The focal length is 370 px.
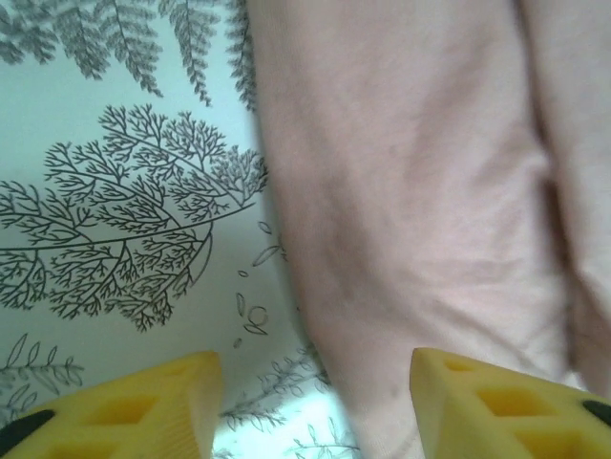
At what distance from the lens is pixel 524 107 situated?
141 millimetres

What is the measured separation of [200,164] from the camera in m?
0.104

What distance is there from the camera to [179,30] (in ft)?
0.328

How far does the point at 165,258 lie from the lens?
0.103m

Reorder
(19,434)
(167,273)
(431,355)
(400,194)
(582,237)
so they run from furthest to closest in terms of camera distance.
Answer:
(582,237) → (400,194) → (167,273) → (431,355) → (19,434)

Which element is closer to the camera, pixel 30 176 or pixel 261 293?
pixel 30 176

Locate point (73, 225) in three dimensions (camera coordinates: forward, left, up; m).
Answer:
(0.095, 0.060, 0.001)

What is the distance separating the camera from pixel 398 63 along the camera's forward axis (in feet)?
0.404

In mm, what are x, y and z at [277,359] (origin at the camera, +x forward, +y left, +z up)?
(116, 10, -40)

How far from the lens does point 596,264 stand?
0.146 metres

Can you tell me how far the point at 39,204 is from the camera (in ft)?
0.300

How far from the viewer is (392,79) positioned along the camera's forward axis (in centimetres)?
12.3

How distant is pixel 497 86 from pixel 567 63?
30 millimetres

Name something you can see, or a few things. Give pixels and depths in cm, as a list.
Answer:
- pink cloth (410, 211): 12.6 cm

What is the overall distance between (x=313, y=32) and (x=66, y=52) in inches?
2.64

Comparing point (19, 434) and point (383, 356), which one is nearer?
point (19, 434)

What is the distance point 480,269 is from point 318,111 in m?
0.084
